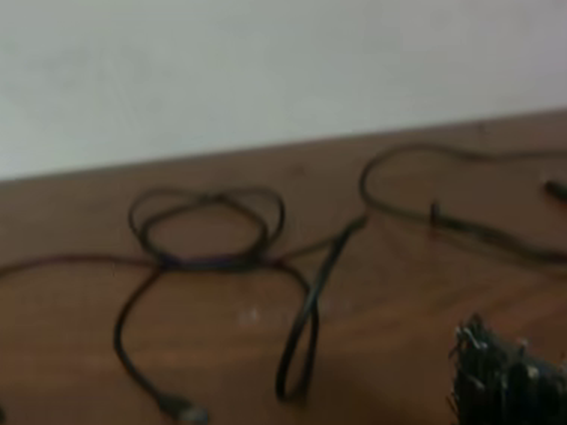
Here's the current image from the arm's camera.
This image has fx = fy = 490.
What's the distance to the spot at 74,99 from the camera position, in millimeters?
552
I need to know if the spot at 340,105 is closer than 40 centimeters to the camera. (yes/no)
no
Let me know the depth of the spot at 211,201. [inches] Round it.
20
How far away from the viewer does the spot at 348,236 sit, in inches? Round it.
17
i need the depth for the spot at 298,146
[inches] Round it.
24
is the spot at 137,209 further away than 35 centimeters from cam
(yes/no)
yes
